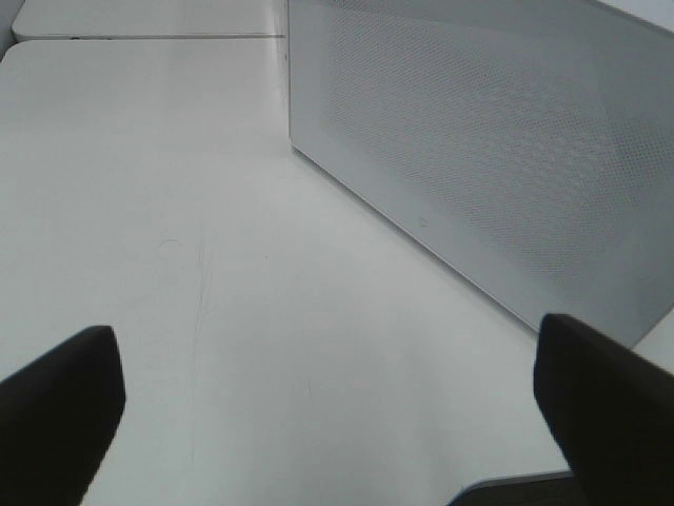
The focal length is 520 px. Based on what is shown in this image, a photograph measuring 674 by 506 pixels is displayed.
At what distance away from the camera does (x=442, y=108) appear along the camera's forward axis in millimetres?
357

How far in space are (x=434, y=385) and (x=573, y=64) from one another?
0.23 meters

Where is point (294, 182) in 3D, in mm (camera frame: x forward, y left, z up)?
(508, 40, 46)

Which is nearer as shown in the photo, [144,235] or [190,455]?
[190,455]

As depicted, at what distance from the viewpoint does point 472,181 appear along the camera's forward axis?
370 mm

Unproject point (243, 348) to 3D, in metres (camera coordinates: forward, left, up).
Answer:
(0.390, 0.068, -0.089)

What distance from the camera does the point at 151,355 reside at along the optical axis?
1.259 feet

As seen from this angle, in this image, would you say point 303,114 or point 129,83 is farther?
point 129,83

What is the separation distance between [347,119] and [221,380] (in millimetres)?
232

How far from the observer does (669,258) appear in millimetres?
287

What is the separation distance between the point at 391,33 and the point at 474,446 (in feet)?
0.93

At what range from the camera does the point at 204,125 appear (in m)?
0.56

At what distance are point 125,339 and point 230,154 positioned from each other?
220mm

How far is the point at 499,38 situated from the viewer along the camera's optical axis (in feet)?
0.98

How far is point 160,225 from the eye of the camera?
469 mm

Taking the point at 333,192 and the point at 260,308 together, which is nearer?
the point at 260,308

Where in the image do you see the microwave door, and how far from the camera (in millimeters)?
(496,159), 343 millimeters

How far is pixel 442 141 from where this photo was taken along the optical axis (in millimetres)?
373
